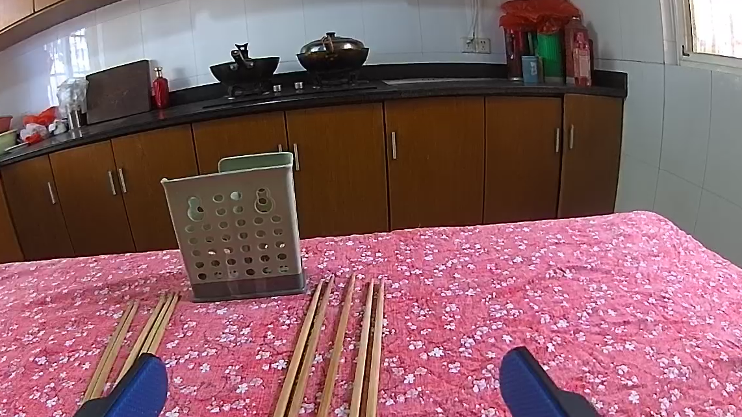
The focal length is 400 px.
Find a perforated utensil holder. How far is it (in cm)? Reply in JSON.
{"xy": [236, 225], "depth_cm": 40.2}
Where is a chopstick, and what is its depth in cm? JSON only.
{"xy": [347, 296], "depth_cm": 41.5}
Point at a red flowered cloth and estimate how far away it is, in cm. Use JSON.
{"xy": [633, 316], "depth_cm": 32.0}
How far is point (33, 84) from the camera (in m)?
1.897
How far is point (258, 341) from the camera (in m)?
0.358
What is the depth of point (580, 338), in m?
0.310
